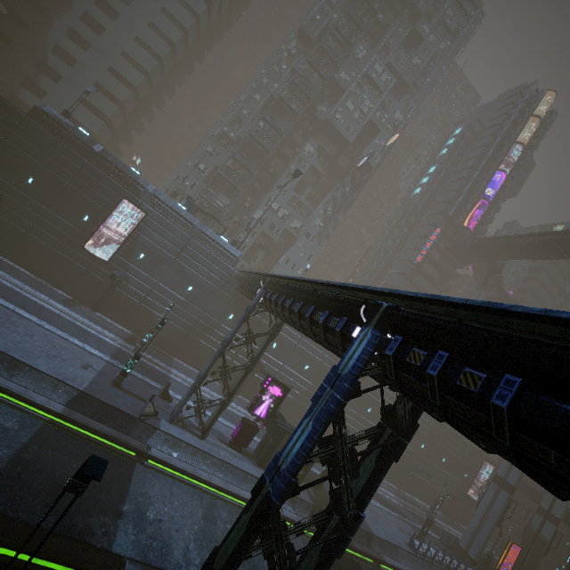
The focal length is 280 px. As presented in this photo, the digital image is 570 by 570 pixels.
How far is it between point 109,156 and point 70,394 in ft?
79.0

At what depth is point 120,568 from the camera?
995 centimetres

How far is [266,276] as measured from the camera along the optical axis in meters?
21.2

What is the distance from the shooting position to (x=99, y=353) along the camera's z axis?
21.9 m

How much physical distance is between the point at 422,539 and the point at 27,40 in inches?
2890

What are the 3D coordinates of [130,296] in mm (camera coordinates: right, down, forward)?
(-16401, 1182, 30250)

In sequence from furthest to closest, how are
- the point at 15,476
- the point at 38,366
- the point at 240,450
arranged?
the point at 240,450 → the point at 38,366 → the point at 15,476

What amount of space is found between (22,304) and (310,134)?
152ft

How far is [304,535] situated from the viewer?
19.5m

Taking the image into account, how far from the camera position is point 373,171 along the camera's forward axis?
178 ft

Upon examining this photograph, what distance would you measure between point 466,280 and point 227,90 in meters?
78.7

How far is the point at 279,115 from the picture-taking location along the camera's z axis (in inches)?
1944

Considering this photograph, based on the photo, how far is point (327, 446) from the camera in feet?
28.2

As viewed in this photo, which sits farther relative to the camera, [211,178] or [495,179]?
[495,179]

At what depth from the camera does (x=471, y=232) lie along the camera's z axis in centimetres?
5550

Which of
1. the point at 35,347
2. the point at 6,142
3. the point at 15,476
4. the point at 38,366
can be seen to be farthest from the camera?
the point at 6,142

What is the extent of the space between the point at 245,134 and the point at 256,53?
2110 inches

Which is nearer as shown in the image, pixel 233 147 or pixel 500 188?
pixel 233 147

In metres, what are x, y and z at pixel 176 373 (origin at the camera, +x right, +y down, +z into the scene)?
(-10.72, 8.78, 28.23)

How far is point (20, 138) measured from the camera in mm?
26406

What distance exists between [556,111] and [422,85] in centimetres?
3149

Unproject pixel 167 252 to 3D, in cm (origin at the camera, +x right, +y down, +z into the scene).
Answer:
(-1281, -356, 3117)

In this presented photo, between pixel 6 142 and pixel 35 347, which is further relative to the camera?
pixel 6 142
